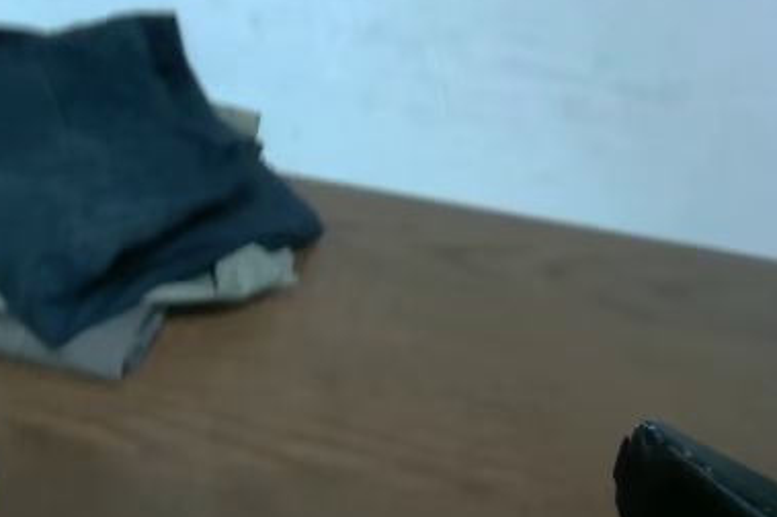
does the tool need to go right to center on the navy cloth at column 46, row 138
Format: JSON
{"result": false}
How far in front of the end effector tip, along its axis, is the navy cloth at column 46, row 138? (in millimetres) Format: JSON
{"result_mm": 347}
